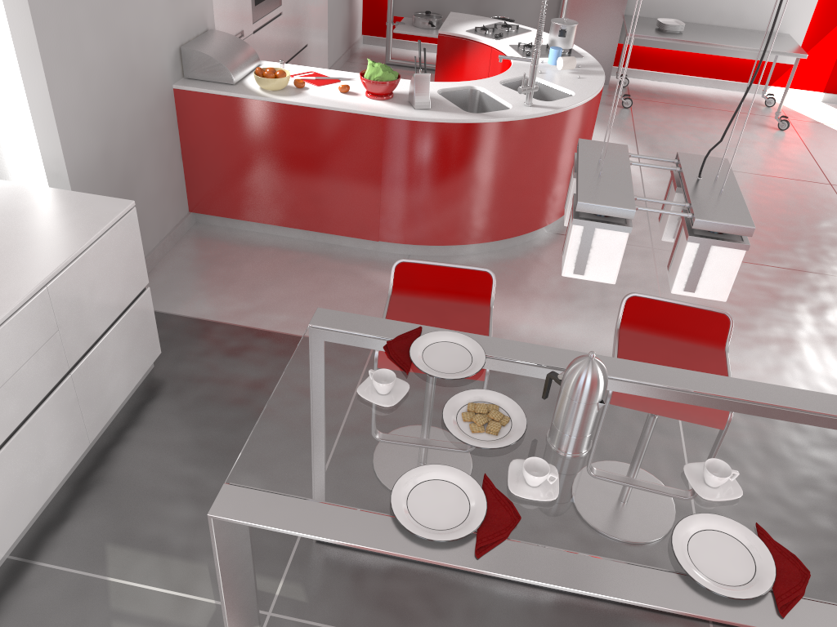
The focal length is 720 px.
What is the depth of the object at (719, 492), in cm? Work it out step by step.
Endpoints: (684, 465), (740, 497)
Real span: about 15.4 cm
Apparent span = sqrt((740 - 684)^2 + (497 - 465)^2) = 64 px
Distance = focal length * real span / apparent span = 720 * 15.4 / 64 = 173.2 cm
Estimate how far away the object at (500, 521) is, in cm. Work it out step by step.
Endpoints: (485, 473), (476, 558)
Real span: about 18.8 cm
Apparent span = sqrt((485 - 476)^2 + (558 - 473)^2) = 85 px
Distance = focal length * real span / apparent span = 720 * 18.8 / 85 = 159.2 cm
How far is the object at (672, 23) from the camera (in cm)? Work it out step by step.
Endpoints: (656, 23), (684, 23)
Real span: about 25.4 cm
Apparent span = 684 - 656 = 28 px
Distance = focal length * real span / apparent span = 720 * 25.4 / 28 = 653.1 cm
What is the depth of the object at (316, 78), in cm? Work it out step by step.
Endpoints: (292, 76), (340, 80)
Real span: about 28.2 cm
Apparent span = sqrt((340 - 292)^2 + (80 - 76)^2) = 48 px
Distance = focal length * real span / apparent span = 720 * 28.2 / 48 = 423.0 cm
